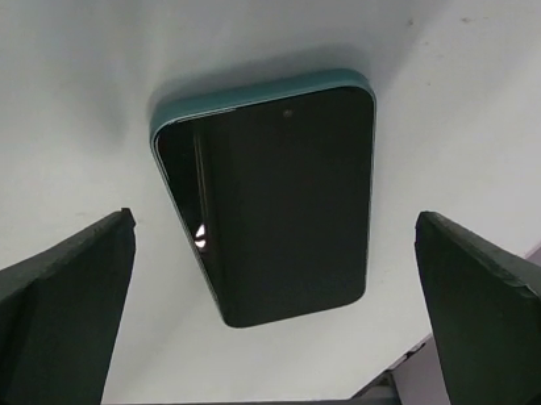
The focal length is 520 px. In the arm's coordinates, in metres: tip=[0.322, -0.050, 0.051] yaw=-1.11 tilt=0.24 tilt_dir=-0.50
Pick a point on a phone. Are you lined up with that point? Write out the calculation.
Phone: pixel (265, 163)
Going straight down, the gripper lands at: (259, 157)
Gap right in the image ≈ 0.001 m
Gap up in the image ≈ -0.004 m
Image right, in the arm's axes = (cos(yaw), sin(yaw)) = (cos(-1.11), sin(-1.11)) = (0.445, -0.896)
Image up, in the arm's axes = (-sin(yaw), cos(yaw)) = (0.896, 0.445)
Move = gap right × image right + gap up × image up = 0.001 × (0.445, -0.896) + (-0.004) × (0.896, 0.445) = (-0.003, -0.003) m
Goal = tip + move = (0.322, -0.050) + (-0.003, -0.003) = (0.319, -0.053) m
Length of the move = √((-0.003)² + (-0.003)²) = 0.004 m
Lined up (within 0.02 m)? 0.004 < 0.02, so yes
